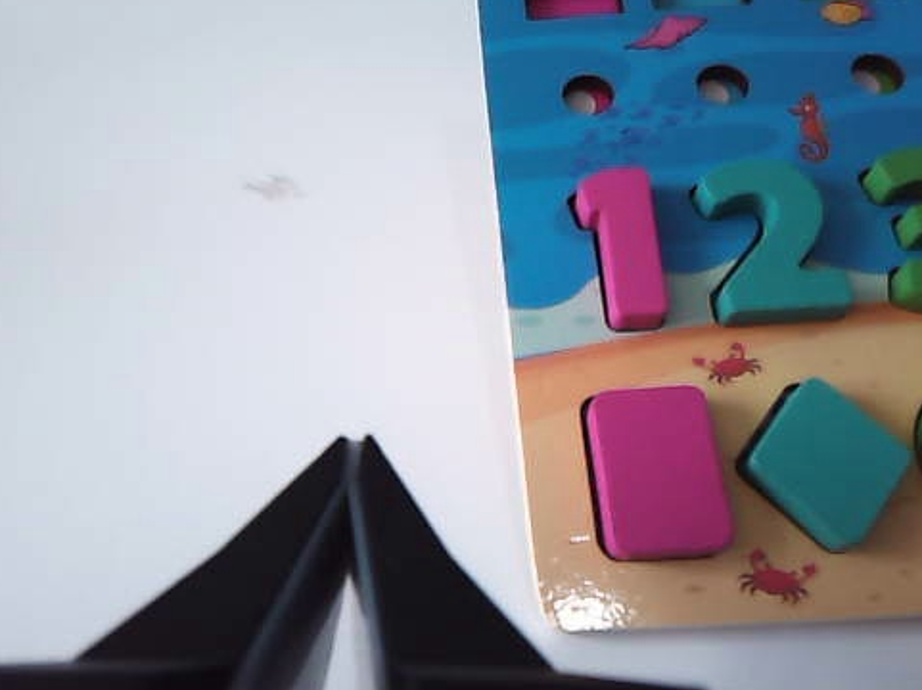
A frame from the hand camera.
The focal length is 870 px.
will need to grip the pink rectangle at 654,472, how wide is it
2.7 cm
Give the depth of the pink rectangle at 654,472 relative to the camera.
18.0 cm
